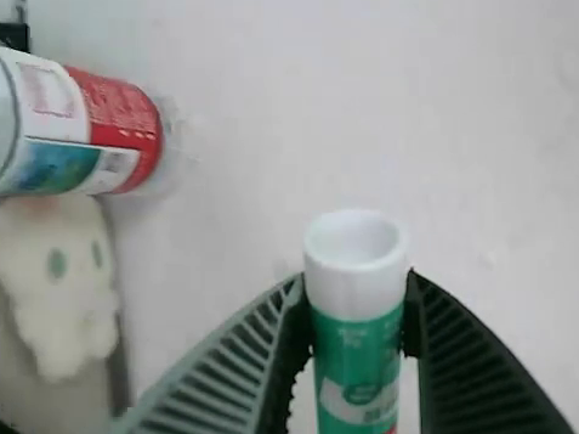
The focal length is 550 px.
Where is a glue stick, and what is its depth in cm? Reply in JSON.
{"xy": [340, 287], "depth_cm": 10.9}
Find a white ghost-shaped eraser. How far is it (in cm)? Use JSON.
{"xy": [49, 247], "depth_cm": 31.0}
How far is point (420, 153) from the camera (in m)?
0.291
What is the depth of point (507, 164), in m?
0.280
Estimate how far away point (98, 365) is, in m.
0.337
